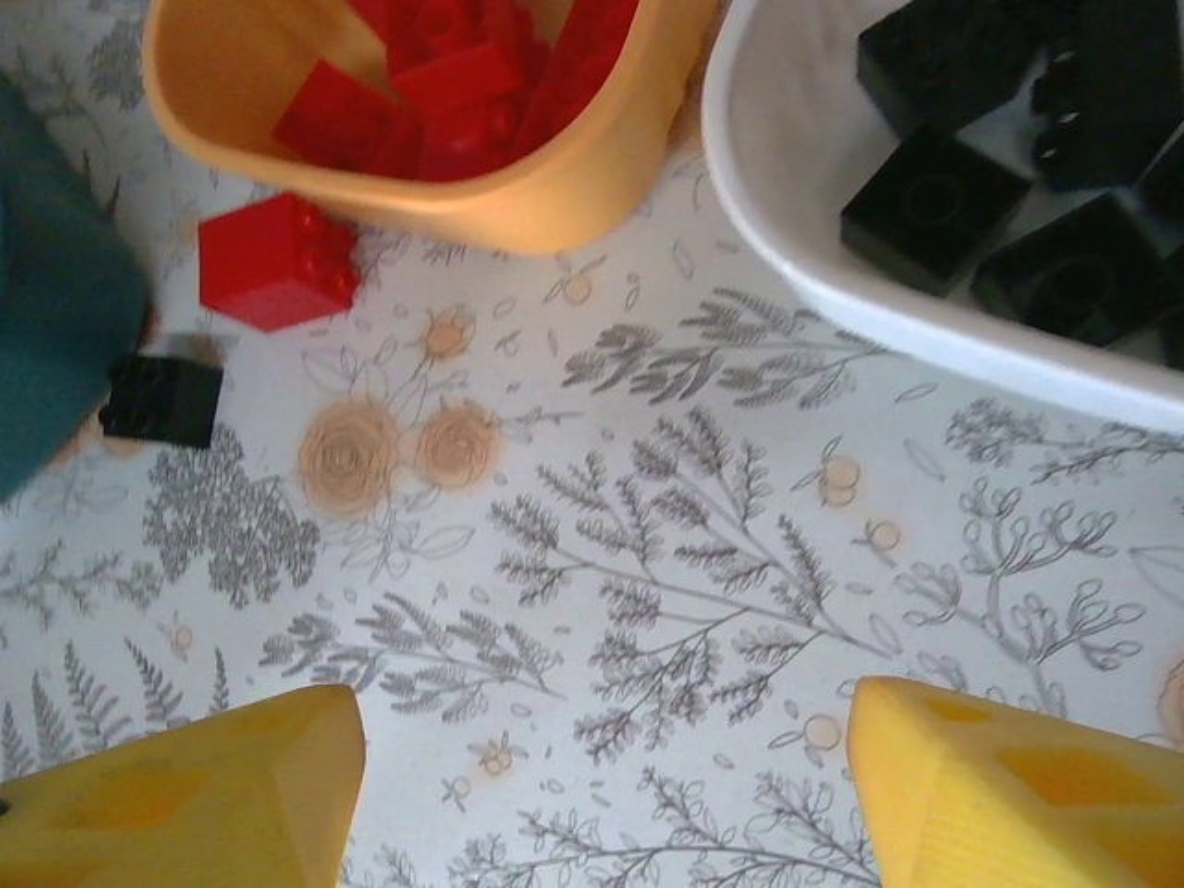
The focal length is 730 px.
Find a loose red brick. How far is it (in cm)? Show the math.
Pixel: (278, 259)
Endpoints: (198, 261), (354, 261)
Size in pixels = 354 - 198 = 156 px
Actual size ≈ 5.0 cm
Depth = focal length · actual size / size in pixels = 730 · 5.0 / 156 = 23.4 cm
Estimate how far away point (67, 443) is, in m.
0.292
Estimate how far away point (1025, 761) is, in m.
0.070
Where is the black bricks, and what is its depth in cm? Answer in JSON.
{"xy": [935, 195], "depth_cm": 18.0}
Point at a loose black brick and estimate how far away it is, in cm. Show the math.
Pixel: (163, 400)
Endpoints: (109, 392), (217, 407)
Size in pixels = √((217 - 109)² + (407 - 392)²) = 109 px
Actual size ≈ 3.8 cm
Depth = focal length · actual size / size in pixels = 730 · 3.8 / 109 = 25.4 cm
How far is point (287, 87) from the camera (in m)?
0.254
